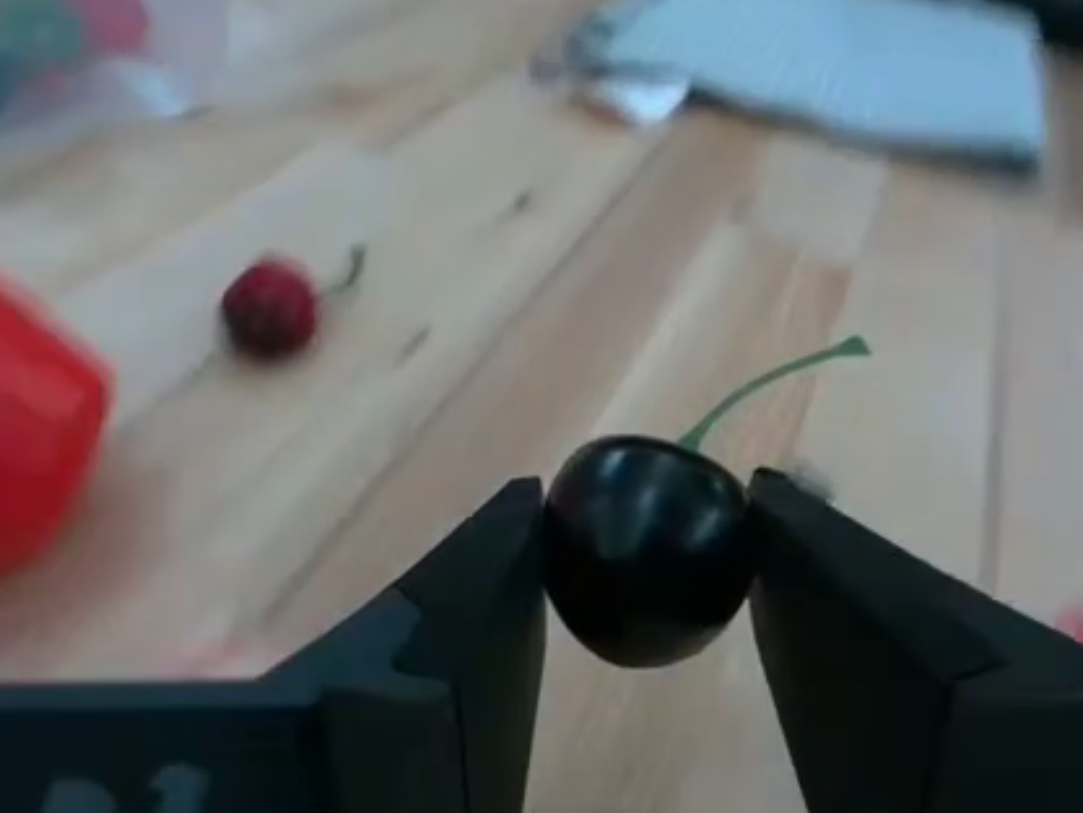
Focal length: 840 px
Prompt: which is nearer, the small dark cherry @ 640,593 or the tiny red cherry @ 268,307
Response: The small dark cherry

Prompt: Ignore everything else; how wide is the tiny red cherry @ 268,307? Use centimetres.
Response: 2.3 cm

